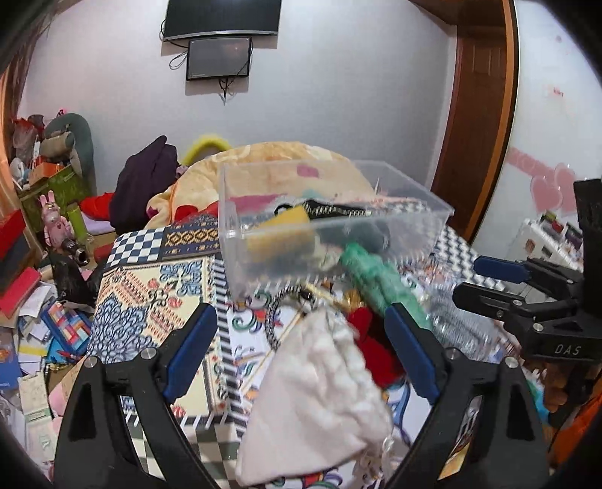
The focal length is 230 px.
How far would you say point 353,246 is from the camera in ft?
0.631

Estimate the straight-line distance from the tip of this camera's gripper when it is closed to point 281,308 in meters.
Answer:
0.081

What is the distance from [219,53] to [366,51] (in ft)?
3.547

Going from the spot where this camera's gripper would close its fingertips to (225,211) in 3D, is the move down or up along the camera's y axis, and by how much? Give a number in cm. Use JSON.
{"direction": "up", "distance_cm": 6.1}

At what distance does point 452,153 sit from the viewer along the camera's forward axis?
180.7 centimetres

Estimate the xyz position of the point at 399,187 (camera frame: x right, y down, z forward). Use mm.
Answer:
(147, -84, 321)

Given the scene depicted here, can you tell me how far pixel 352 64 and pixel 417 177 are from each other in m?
1.364

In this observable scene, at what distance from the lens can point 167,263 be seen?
237 mm

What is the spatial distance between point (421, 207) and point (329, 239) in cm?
16.9

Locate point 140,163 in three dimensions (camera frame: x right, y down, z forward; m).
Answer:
(-0.623, -0.307, 0.698)

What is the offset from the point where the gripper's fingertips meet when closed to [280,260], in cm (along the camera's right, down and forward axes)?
(-1.8, -2.0, 6.5)

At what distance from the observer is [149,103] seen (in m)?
1.054

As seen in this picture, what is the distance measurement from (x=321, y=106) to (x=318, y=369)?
1.725 m

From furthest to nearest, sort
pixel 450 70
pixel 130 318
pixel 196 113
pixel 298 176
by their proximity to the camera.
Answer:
1. pixel 450 70
2. pixel 196 113
3. pixel 298 176
4. pixel 130 318

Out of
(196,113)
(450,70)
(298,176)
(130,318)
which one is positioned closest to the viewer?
(130,318)

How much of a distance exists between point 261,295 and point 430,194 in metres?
0.241

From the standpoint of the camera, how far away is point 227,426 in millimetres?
115

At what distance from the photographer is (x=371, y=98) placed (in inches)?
60.20

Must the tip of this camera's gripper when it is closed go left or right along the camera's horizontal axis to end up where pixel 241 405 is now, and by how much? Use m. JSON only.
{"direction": "left", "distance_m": 0.043}

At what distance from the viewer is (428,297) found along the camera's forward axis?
0.220 m

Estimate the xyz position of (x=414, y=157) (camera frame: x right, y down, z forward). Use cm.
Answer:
(111.6, -85.3, 199.5)

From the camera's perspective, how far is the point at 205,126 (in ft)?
4.279

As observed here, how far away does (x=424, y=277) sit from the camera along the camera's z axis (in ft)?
0.812

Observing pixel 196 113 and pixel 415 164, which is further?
pixel 415 164

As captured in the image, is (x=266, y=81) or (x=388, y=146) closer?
(x=266, y=81)

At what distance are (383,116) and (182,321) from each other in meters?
2.019

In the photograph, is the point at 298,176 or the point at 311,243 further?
the point at 298,176
